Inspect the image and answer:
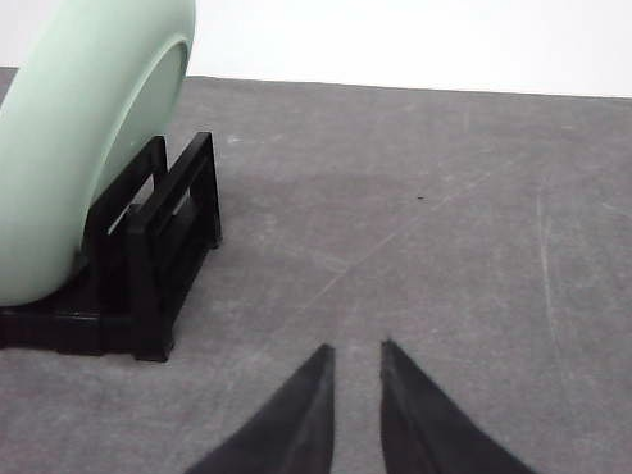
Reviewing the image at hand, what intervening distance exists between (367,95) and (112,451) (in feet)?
1.67

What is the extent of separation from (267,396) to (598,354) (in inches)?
7.02

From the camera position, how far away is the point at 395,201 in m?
0.45

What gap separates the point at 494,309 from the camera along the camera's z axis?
33.9 centimetres

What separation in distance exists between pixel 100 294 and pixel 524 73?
0.58m

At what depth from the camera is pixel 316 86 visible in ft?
2.28

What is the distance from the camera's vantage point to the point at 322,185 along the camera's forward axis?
47.5 centimetres

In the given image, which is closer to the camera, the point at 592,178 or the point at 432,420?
the point at 432,420

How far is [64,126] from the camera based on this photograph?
0.22m

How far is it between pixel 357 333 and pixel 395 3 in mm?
477

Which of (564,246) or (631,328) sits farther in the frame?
(564,246)

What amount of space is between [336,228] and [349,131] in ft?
0.62

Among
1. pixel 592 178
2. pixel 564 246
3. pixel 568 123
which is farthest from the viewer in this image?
pixel 568 123

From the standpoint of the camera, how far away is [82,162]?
9.21 inches

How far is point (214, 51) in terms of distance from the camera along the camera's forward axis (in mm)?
712

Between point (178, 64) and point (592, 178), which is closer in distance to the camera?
point (178, 64)

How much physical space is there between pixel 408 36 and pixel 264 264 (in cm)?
42.1

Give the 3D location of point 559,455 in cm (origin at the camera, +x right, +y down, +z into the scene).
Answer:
(10.8, 9.7, 25.4)

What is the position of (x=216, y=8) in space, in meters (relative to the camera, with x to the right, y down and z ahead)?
(-0.117, -0.269, 0.687)

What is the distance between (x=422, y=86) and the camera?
70.7cm

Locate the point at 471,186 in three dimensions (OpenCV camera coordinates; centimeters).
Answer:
(13.0, -4.3, 47.9)

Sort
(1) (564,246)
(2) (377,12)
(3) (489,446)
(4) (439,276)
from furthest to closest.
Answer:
(2) (377,12) → (1) (564,246) → (4) (439,276) → (3) (489,446)

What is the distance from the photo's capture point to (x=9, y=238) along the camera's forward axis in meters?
0.23
